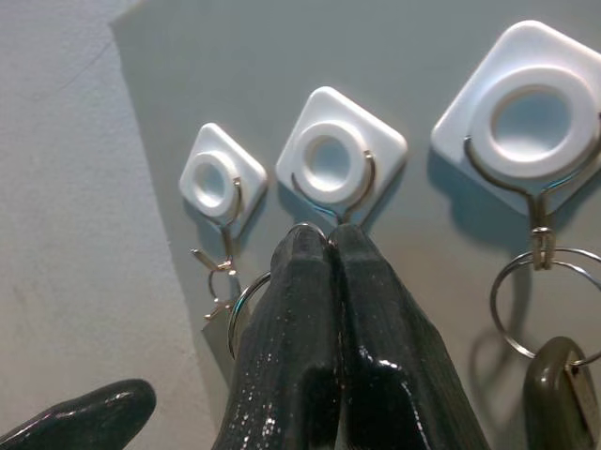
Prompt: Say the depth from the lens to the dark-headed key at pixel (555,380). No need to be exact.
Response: About 9 centimeters.

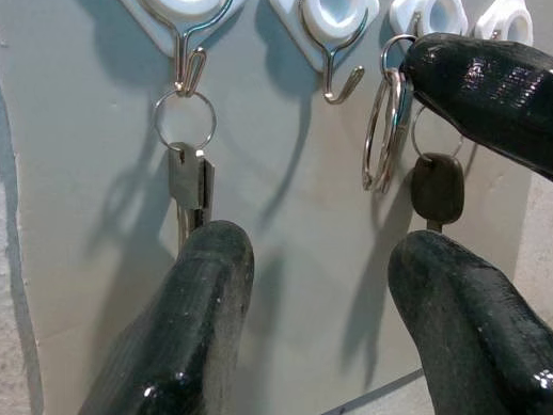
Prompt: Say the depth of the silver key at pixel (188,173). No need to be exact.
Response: About 14 centimeters.

